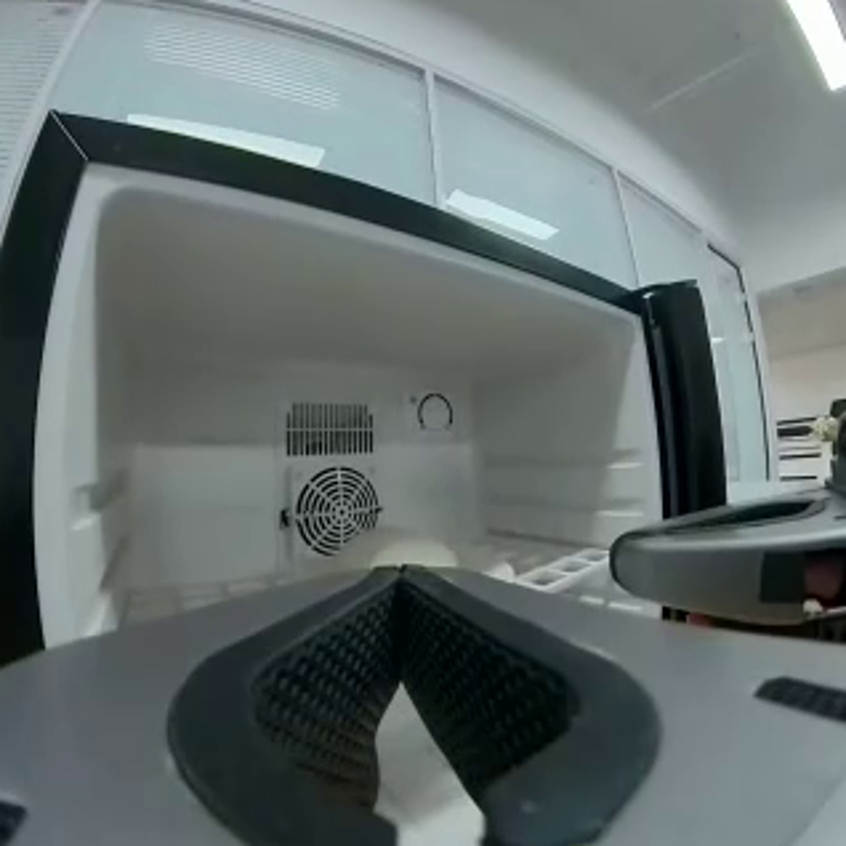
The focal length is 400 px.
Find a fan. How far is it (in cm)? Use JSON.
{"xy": [336, 501], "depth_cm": 33.4}
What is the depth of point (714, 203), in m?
2.48
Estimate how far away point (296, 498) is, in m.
0.32
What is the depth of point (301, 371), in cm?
34.7
